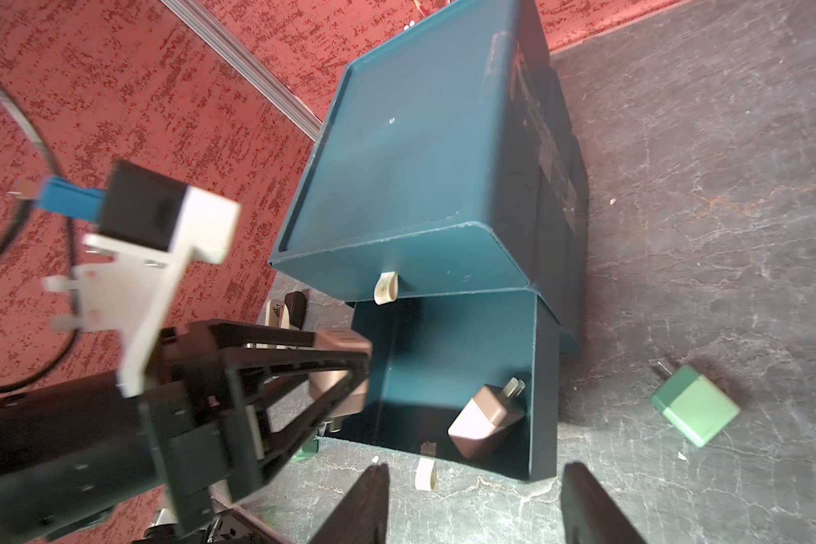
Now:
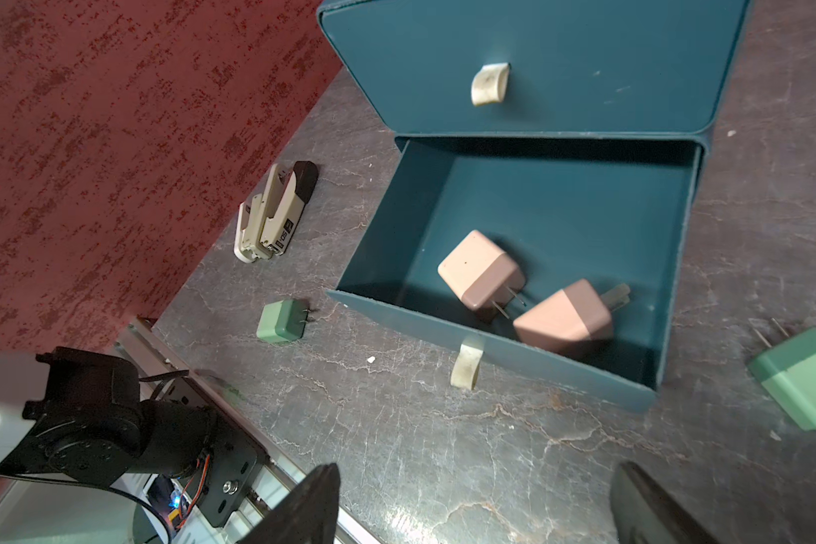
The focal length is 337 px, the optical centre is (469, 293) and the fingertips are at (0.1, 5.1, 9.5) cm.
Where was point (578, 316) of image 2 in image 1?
[485, 417]
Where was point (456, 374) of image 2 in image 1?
[418, 483]
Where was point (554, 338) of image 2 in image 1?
[474, 439]
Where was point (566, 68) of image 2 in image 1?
[430, 271]
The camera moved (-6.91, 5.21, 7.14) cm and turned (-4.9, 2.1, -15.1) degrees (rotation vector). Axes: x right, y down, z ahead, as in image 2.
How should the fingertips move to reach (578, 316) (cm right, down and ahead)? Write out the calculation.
Same point in image 1: (485, 417)
Lens distortion: small
With the camera's turn undone = (485, 417) rotated by (4.9, -2.1, 15.1) degrees = (444, 384)
Disparity in x = 444 - 578 = -134 px
Pixels from centre = 444 - 469 = -25 px
Depth = (focal length * move right - pixels from centre * move ahead) / disparity = (337 * (-6.91) - (-25) * 7.14) / (-134) = (-2328.67 - (-178.5)) / (-134) = -2150.17 / (-134) = 16.0 cm
Right of the camera = (x - centre x) * depth / focal length = (578 - 469) * 16.0 / 337 = 5.2 cm
Down from the camera = (y - centre y) * depth / focal length = (316 - 293) * 16.0 / 337 = 1.1 cm
Offset = (right, down, depth) - fingertips = (5.2, 1.1, 16.0) - (0.1, 5.1, 9.5) = (5.1, -4.0, 6.5) cm
Is that point where the fingertips would close? no
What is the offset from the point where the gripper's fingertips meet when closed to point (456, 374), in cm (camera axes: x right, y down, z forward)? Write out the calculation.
Same point in image 1: (418, 483)
Lens distortion: small
With the camera's turn undone = (418, 483) rotated by (4.9, -2.1, 15.1) degrees = (365, 428)
Disparity in x = 365 - 456 = -91 px
Pixels from centre = 365 - 469 = -104 px
Depth = (focal length * move right - pixels from centre * move ahead) / disparity = (337 * (-6.91) - (-104) * 7.14) / (-91) = (-2328.67 - (-742.56)) / (-91) = -1586.11 / (-91) = 17.4 cm
Right of the camera ≈ -0.7 cm
Down from the camera ≈ 3.9 cm
Offset = (right, down, depth) - fingertips = (-0.7, 3.9, 17.4) - (0.1, 5.1, 9.5) = (-0.8, -1.2, 7.9) cm
Is that point where the fingertips would close? no
